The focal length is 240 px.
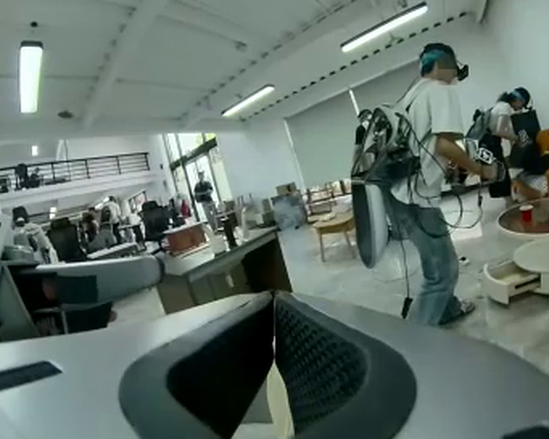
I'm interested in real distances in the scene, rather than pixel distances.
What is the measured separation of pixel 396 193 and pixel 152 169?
14.863 feet

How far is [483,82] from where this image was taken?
264.5cm

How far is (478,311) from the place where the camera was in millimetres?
1157

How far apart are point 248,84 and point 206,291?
10.066ft

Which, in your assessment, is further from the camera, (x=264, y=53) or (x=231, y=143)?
(x=231, y=143)

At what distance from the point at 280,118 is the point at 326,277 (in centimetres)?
337.2

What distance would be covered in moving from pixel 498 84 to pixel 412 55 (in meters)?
1.448

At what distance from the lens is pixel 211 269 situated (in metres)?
1.314

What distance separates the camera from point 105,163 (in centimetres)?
399.7

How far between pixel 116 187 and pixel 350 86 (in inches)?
184.83

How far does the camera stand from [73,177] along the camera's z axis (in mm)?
3832

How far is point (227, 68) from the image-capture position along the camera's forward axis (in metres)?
2.995

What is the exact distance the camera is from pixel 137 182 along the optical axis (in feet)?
13.999

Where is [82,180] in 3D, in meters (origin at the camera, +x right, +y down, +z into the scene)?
(-3.595, -0.606, 3.873)

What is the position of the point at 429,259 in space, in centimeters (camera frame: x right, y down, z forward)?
(70.8, 20.4, 102.6)

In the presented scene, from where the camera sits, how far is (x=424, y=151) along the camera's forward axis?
0.939 metres

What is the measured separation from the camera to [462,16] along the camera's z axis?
94.47 inches

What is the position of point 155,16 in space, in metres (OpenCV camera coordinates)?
(-0.981, -1.583, 1.430)

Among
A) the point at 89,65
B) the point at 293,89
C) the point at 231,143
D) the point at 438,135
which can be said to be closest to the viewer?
the point at 438,135

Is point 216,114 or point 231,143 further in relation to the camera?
point 231,143

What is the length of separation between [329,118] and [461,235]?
9.925 ft

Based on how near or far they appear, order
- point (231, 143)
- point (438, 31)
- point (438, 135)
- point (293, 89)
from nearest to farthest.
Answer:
point (438, 135)
point (438, 31)
point (293, 89)
point (231, 143)

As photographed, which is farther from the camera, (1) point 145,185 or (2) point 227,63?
(1) point 145,185
